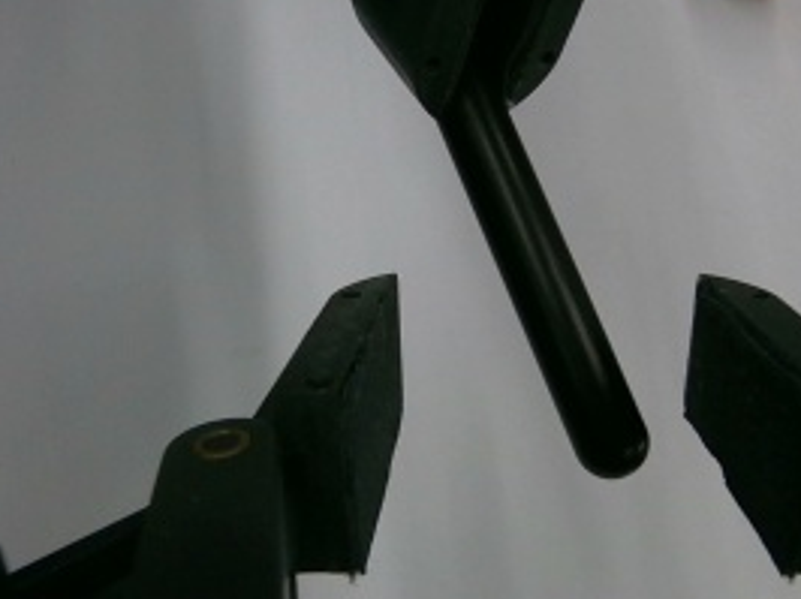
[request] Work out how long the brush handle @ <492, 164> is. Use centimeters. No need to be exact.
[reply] 7 cm
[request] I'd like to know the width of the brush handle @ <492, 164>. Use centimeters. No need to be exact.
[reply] 1 cm
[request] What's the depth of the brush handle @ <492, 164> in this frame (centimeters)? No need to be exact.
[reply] 11 cm
